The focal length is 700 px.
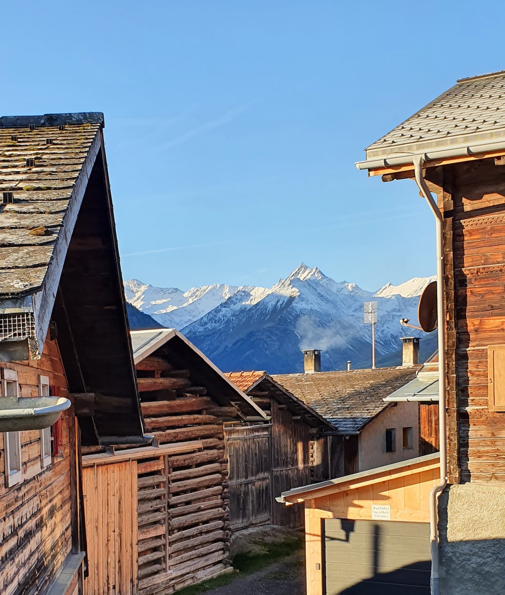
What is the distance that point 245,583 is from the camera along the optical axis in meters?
15.1

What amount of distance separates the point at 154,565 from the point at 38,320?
1268cm

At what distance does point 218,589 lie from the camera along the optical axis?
14656 mm

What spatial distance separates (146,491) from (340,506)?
14.3ft

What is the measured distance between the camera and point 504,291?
7918 mm

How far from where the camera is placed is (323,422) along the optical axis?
73.2ft

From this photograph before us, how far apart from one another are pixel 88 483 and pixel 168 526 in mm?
3139

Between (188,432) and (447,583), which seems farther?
(188,432)

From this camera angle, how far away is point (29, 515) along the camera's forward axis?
5.24 m

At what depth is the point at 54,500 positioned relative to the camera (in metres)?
6.62

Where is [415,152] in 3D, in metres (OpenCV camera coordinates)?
(1.76, -1.58, 7.62)

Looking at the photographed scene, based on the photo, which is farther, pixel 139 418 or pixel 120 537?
pixel 120 537

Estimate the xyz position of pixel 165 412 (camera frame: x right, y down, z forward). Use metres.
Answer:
(-1.79, 2.36, 14.45)

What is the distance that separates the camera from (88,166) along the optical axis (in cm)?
440

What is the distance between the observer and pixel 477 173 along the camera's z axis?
804cm

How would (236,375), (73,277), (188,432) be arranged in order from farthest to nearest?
1. (236,375)
2. (188,432)
3. (73,277)

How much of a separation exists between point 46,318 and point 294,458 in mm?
19734

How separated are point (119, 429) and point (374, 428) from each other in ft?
57.3

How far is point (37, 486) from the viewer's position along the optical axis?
221 inches

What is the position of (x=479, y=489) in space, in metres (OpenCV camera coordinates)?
(2.51, 2.12, 7.76)

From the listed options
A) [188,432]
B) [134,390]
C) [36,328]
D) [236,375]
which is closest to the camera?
[36,328]

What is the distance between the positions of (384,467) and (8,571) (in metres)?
7.09

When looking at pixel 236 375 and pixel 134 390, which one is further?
pixel 236 375
